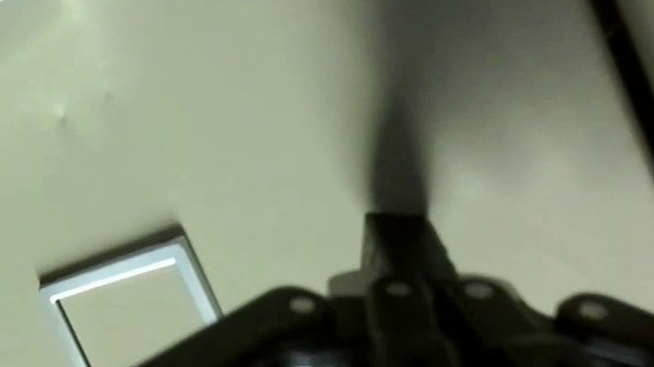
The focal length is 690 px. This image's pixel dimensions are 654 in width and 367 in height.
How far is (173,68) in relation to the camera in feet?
0.63

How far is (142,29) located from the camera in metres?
0.20

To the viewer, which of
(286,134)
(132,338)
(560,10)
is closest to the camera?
(560,10)

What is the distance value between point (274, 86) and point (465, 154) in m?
0.05

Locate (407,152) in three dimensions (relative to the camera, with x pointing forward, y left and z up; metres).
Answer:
(0.168, -0.019, 0.007)

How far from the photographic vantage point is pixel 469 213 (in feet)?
0.54

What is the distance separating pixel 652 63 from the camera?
0.492ft

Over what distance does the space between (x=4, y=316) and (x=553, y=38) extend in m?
0.24

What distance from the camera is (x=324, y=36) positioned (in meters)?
0.17

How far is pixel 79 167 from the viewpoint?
22.5 cm

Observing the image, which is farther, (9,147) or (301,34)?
(9,147)

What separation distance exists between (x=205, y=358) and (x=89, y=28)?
0.14m

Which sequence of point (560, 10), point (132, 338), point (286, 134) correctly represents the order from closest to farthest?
point (560, 10) < point (286, 134) < point (132, 338)

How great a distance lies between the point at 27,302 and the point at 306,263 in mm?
136

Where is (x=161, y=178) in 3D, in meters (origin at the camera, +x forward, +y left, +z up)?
(0.208, 0.051, 0.002)

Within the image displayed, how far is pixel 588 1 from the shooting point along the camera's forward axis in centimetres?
14.6

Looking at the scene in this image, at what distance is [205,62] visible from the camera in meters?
0.19

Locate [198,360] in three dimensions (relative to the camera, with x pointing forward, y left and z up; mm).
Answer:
(102, 19, -27)

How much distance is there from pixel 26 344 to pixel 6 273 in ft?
0.10

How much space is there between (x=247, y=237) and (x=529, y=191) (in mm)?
80

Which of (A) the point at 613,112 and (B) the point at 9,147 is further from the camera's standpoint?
(B) the point at 9,147

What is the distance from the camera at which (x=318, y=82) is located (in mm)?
173
